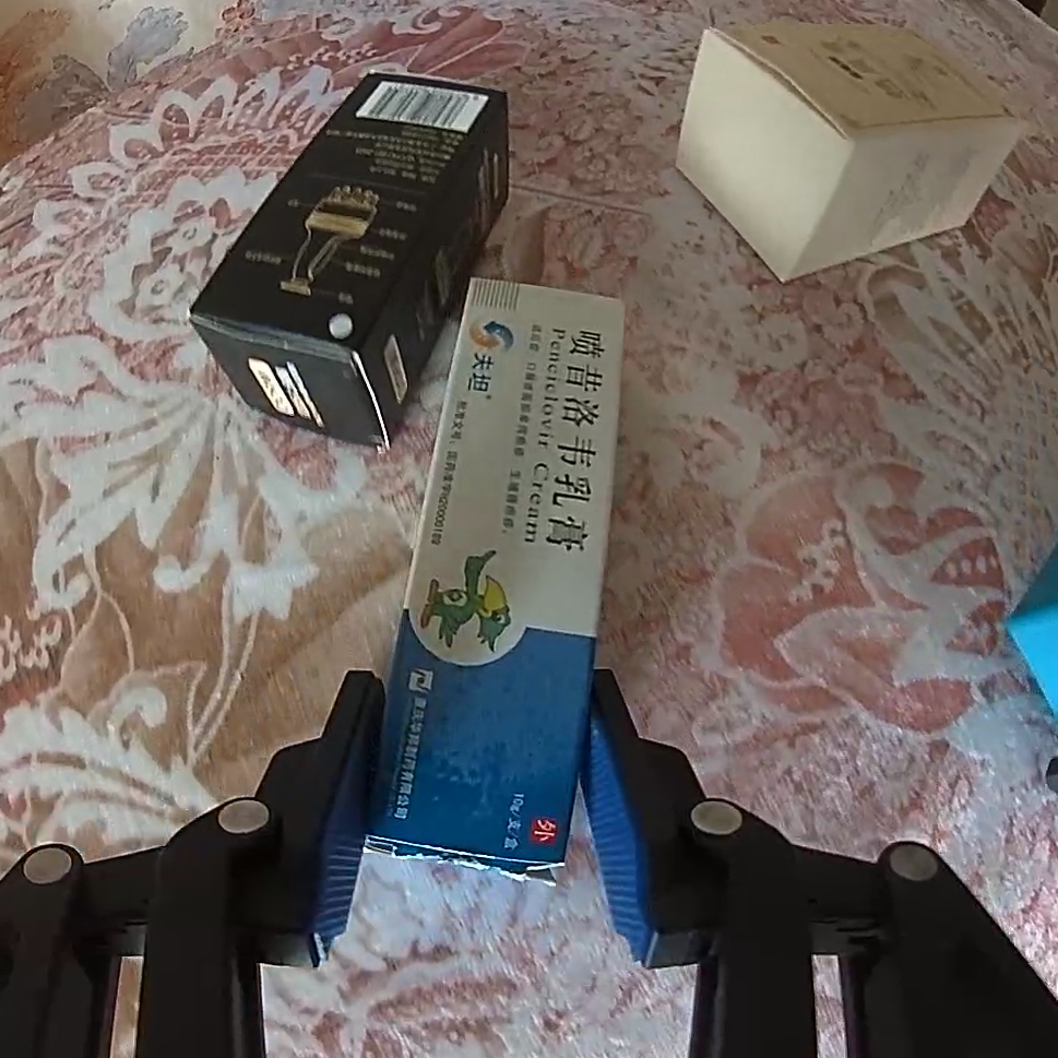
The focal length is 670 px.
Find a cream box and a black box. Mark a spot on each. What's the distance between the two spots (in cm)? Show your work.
Cream box: at (507, 549), depth: about 11.6 cm
Black box: at (356, 254), depth: about 11.8 cm
Gap in the image plane: about 6.1 cm
Depth gap = 11.8 - 11.6 = 0.2 cm
Straight-line distance = sqrt(gap in the image plane^2 + depth gap^2) = sqrt(6.1^2 + 0.2^2) = 6.1 cm
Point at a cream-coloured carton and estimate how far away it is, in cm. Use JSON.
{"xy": [845, 145], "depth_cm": 11.1}
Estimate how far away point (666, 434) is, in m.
0.142
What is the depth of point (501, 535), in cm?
11.7
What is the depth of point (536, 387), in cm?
12.9
